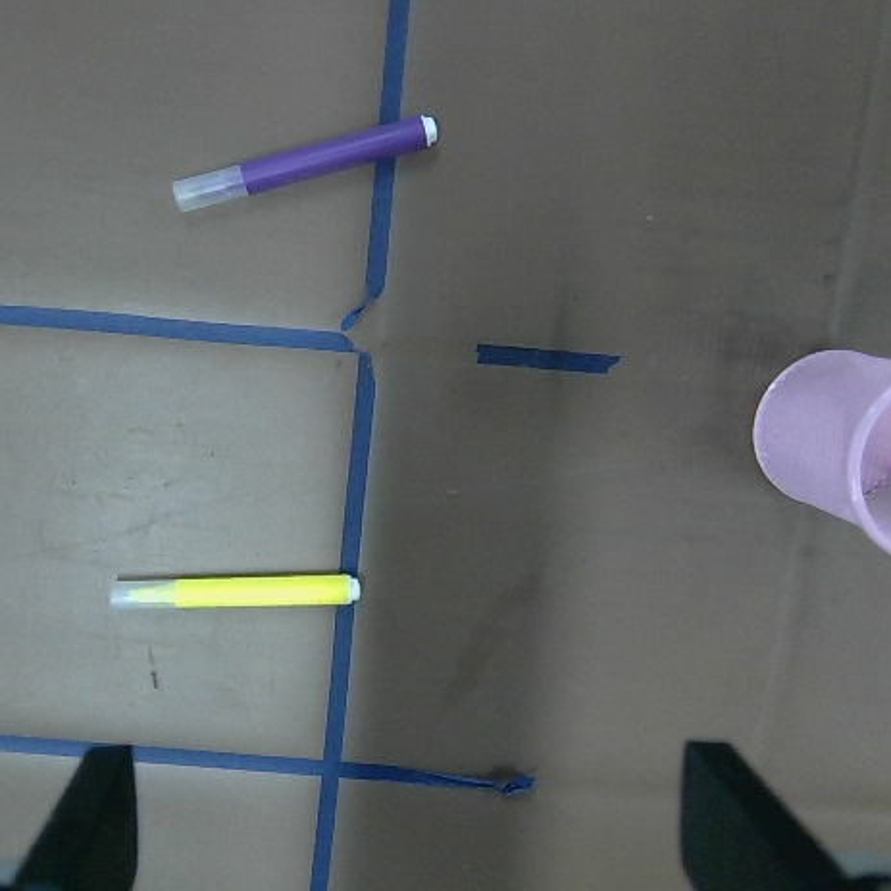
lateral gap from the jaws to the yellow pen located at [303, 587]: left 3.4 cm
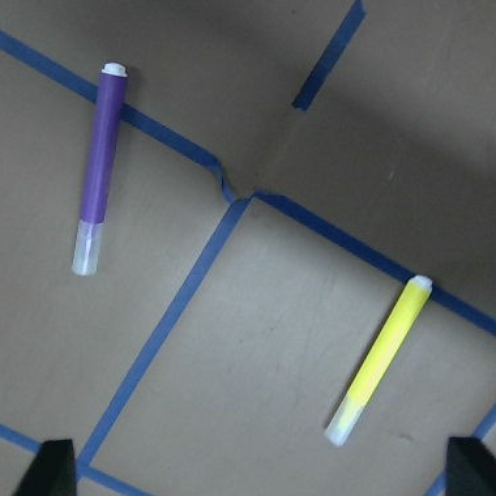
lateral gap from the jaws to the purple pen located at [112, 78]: left 7.2 cm
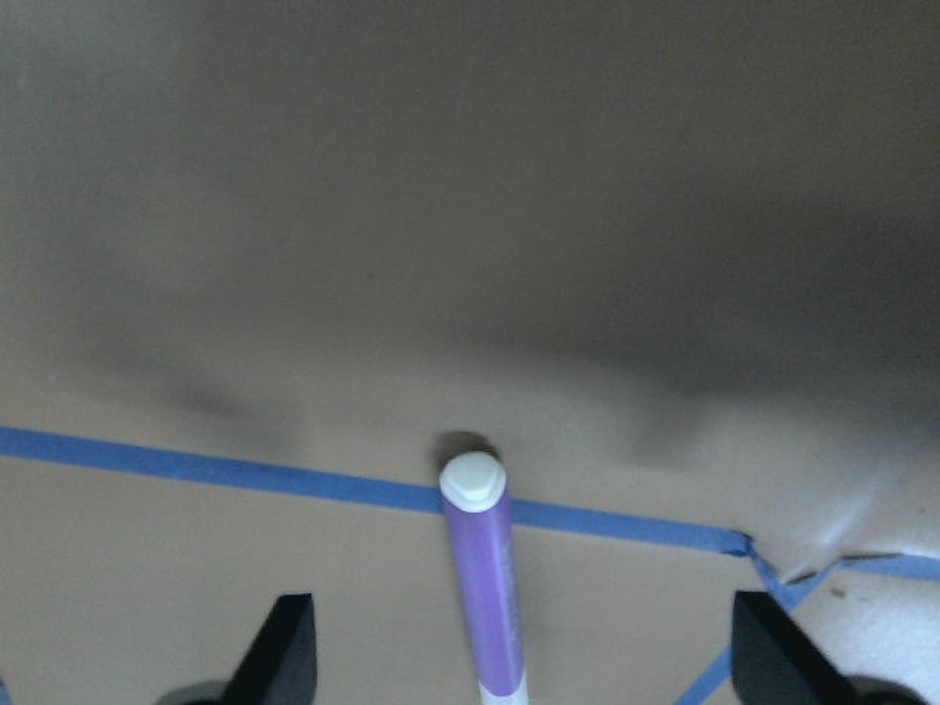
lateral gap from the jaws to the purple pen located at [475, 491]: left 1.2 cm
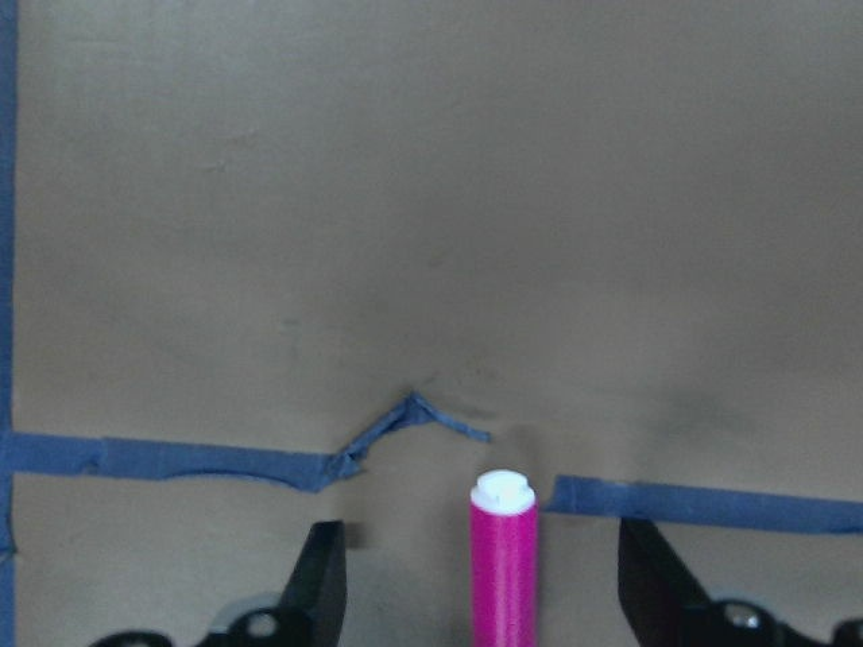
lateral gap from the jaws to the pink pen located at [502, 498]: right 0.4 cm
